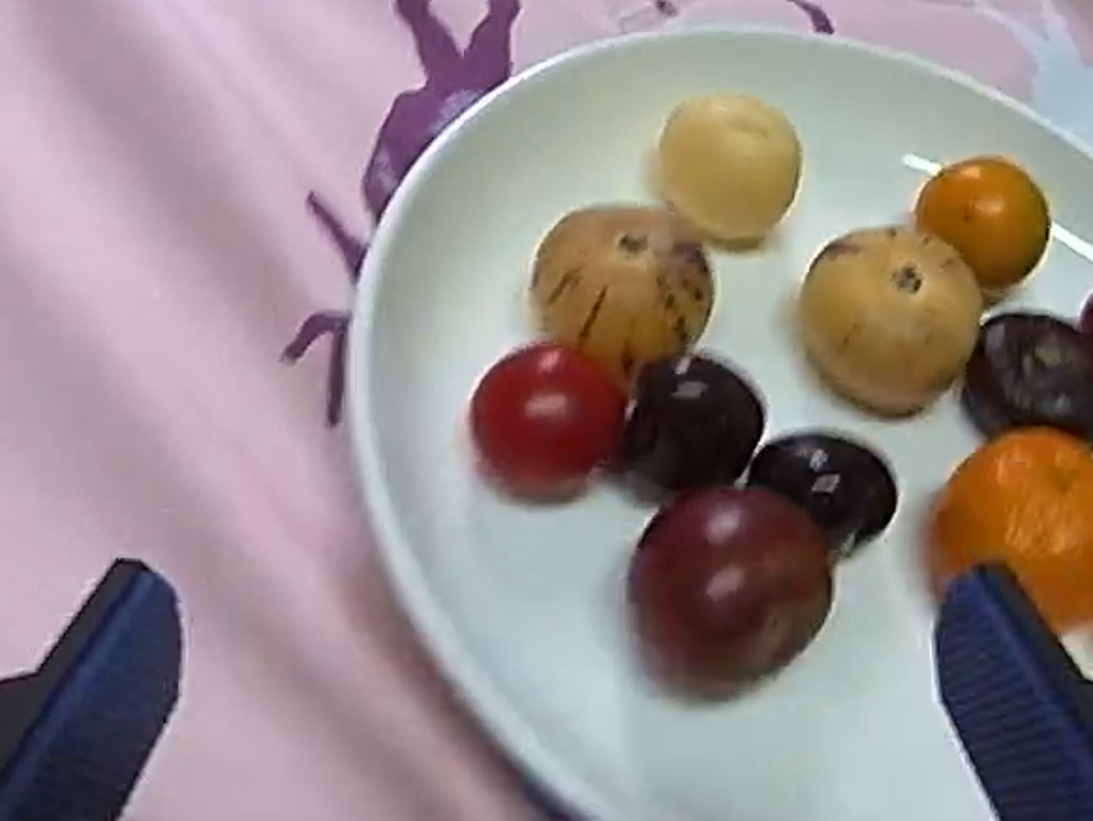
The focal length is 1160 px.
nearest to cam (the white plate|the pale yellow fruit at (725, 151)): white plate
the pale yellow fruit at (725, 151) real width (millimeters): 36
